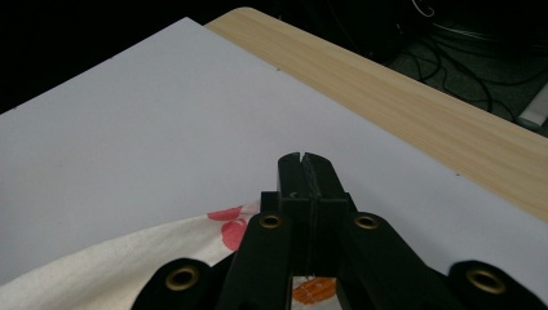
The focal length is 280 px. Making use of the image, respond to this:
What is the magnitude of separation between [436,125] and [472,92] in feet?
3.712

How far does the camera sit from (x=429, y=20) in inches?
52.02

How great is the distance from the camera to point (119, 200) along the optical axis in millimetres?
237

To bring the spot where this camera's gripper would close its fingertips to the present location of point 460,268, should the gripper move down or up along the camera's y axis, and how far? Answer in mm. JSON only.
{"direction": "down", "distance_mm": 18}

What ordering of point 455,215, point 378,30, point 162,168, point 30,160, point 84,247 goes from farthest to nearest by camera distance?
point 378,30
point 30,160
point 162,168
point 84,247
point 455,215

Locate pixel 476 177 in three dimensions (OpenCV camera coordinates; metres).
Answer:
(0.167, 0.019, 0.229)

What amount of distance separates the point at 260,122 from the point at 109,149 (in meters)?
0.152

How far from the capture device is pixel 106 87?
33.9 centimetres

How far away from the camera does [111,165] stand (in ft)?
0.860

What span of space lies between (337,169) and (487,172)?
126 millimetres

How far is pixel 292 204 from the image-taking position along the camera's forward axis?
81mm

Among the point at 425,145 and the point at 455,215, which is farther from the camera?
the point at 425,145

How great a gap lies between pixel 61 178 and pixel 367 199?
0.274 meters

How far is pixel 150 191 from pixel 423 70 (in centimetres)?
135.5

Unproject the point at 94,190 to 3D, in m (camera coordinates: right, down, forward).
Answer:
(-0.158, 0.032, 0.248)

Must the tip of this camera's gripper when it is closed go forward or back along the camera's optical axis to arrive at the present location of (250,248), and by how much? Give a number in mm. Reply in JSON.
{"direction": "back", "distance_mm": 48}

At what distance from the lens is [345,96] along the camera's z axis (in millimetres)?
305

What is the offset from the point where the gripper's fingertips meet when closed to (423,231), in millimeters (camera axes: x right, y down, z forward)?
(92, 45, 76)

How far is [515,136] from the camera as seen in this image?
24.8cm

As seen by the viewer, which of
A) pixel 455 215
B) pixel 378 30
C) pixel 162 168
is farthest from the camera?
pixel 378 30

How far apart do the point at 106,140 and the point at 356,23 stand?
1.228 meters

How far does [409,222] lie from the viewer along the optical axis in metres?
0.193

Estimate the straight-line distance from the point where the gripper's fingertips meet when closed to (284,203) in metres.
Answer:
0.032

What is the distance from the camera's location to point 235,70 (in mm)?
324

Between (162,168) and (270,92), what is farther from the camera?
(270,92)

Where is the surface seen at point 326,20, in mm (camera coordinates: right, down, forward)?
(240, -614, 1272)

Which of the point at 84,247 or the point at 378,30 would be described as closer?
the point at 84,247
